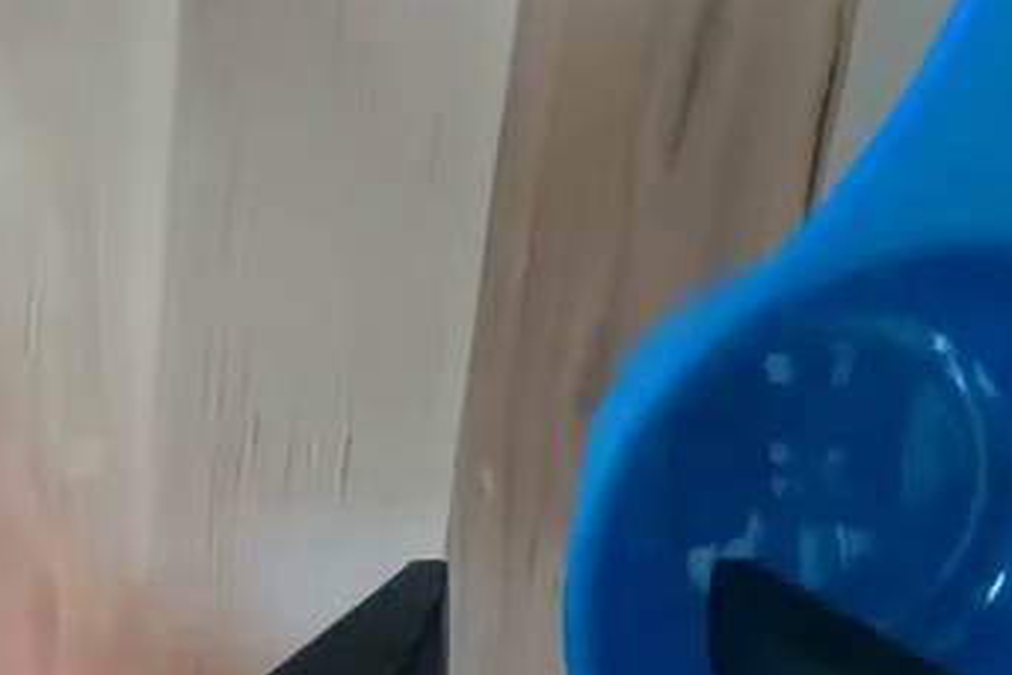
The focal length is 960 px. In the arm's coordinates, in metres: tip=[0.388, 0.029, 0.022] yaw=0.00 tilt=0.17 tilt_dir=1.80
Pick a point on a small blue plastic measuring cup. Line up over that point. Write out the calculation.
Small blue plastic measuring cup: pixel (942, 525)
Going straight down, the gripper lands at: (582, 531)
Error right in the image ≈ 0.048 m
Error up in the image ≈ 0.004 m
Image right, in the arm's axes = (cos(yaw), sin(yaw)) = (cos(0.00), sin(0.00)) = (1.000, 0.000)
Image up, in the arm's axes = (-sin(yaw), cos(yaw)) = (0.000, 1.000)
Move = error right × image right + error up × image up = 0.048 × (1.000, 0.000) + 0.004 × (0.000, 1.000) = (0.048, 0.004) m
Goal = tip + move = (0.388, 0.029) + (0.048, 0.004) = (0.436, 0.033) m
Length of the move = √(0.048² + 0.004²) = 0.048 m
Lined up to begin with (within 0.02 m)? 0.048 ≥ 0.02, so no
